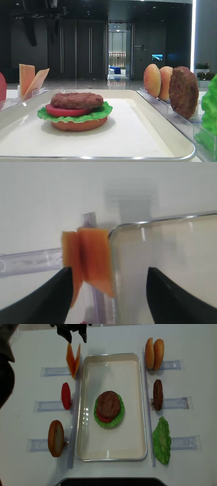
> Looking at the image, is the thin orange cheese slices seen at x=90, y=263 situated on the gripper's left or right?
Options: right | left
left
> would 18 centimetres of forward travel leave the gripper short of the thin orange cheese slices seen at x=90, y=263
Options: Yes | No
No
